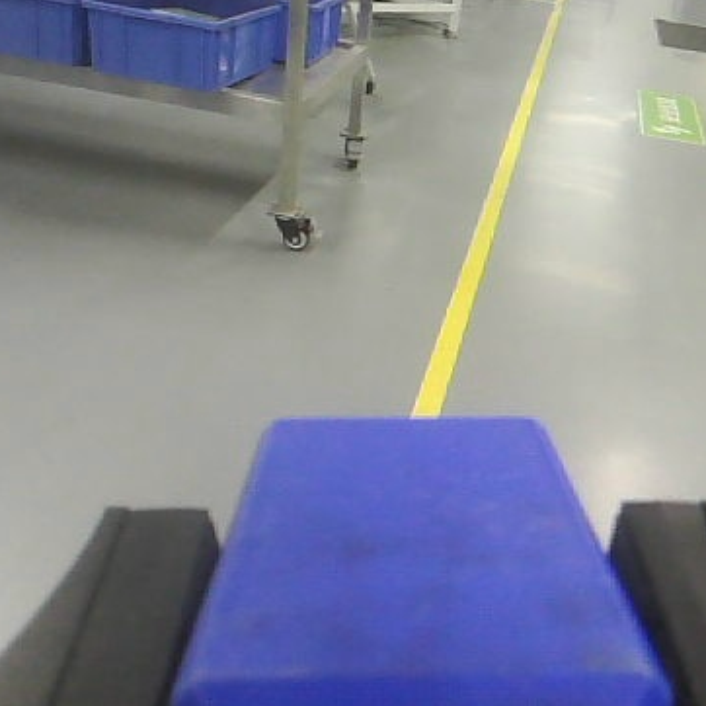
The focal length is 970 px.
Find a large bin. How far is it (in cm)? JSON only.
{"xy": [18, 8], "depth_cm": 231.9}
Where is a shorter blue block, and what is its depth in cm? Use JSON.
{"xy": [422, 636], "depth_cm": 8.5}
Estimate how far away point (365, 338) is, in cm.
217.0
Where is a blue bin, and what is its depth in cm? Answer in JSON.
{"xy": [174, 32], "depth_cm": 226.0}
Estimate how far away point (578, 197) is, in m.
3.12
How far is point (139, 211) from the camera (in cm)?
265.1
